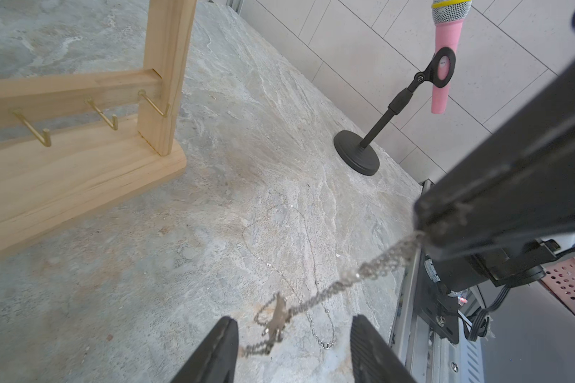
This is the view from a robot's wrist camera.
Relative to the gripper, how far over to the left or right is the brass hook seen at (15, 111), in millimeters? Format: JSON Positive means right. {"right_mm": -168}
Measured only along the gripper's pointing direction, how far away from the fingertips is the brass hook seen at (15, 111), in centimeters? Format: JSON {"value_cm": 8.5}
